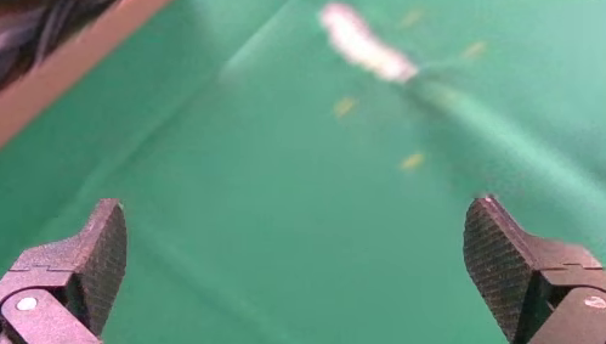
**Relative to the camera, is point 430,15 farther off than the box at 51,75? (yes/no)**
yes

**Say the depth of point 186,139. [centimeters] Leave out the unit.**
38.2

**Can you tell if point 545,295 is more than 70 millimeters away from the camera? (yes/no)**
yes

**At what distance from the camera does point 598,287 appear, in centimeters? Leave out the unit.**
11.6

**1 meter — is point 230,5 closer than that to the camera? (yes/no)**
yes

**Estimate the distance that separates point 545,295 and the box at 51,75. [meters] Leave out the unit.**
0.340

